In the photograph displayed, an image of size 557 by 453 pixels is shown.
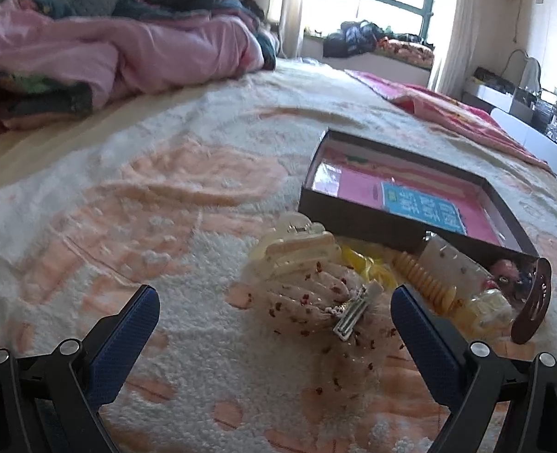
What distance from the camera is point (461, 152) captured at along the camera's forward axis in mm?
616

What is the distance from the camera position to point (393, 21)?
8.141 ft

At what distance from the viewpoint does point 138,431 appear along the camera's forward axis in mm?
111

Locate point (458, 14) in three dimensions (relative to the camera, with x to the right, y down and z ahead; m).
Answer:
(1.798, -2.031, 1.767)

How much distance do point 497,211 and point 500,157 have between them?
545 millimetres

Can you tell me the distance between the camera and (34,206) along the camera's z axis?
0.720 feet

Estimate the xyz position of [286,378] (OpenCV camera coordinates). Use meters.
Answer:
(0.005, 0.091, 0.152)

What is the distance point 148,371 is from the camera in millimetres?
141

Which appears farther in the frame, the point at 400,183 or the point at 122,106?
the point at 122,106

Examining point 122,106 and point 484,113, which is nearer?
point 122,106

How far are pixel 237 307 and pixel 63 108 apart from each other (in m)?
0.587

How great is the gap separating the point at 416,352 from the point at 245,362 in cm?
10.7

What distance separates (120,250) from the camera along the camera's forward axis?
0.214 meters

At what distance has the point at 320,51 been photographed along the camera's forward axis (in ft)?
7.881

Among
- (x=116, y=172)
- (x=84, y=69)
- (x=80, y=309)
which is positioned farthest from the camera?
(x=84, y=69)

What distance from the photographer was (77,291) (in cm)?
16.9

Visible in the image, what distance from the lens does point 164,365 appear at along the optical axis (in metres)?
0.146

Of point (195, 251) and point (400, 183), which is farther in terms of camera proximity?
point (400, 183)

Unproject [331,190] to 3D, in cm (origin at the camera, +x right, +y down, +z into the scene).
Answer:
(6.4, -4.4, 33.8)

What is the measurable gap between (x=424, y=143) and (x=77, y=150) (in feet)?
2.328

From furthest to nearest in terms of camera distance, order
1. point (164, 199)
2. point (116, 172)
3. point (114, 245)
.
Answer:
point (116, 172), point (164, 199), point (114, 245)

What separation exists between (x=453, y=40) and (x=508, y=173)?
2.454 m

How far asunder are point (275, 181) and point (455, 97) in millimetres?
3026
